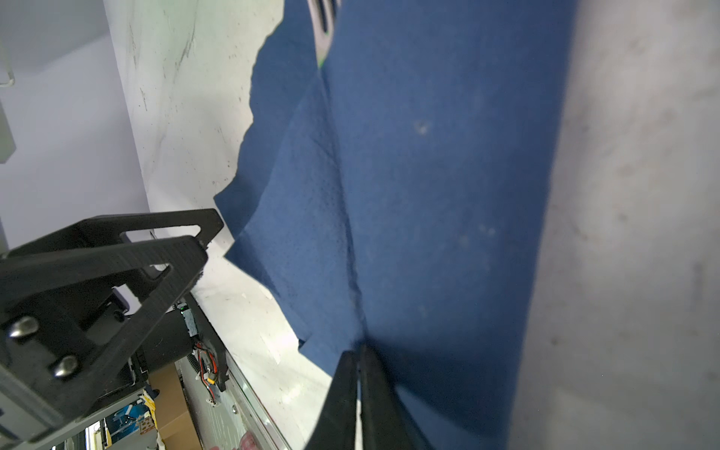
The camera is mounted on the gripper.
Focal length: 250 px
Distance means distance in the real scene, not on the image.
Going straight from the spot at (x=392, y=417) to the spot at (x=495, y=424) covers 3.5 centimetres.
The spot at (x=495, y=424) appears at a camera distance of 7.3 centimetres.
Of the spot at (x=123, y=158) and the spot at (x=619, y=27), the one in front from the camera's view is the spot at (x=619, y=27).
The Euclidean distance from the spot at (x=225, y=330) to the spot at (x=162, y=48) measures 25.5 centimetres.
